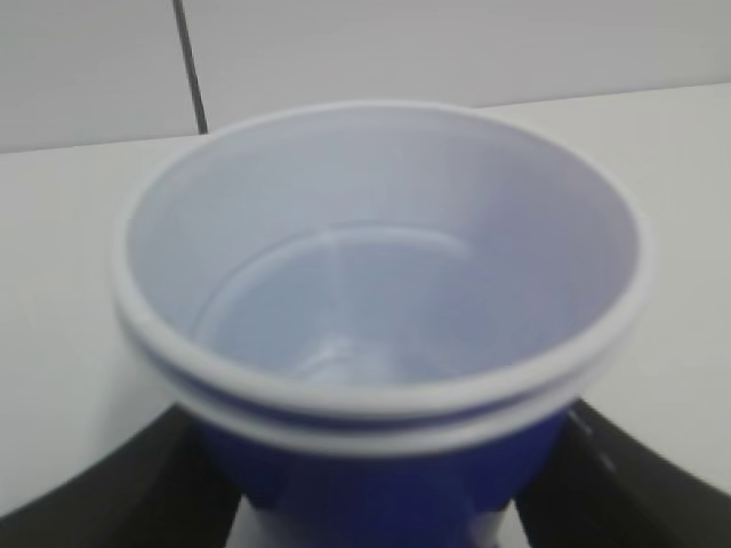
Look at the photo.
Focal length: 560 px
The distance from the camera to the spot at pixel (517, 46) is 32 centimeters.
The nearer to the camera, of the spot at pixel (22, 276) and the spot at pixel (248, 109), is the spot at pixel (22, 276).
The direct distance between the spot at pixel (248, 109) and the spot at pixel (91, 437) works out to 21 centimeters.
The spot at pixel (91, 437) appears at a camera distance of 15 centimeters.
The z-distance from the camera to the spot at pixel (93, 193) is 26 centimeters.
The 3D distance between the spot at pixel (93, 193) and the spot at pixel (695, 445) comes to 25 centimeters.
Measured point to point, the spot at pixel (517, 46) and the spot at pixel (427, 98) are 6 centimeters apart.
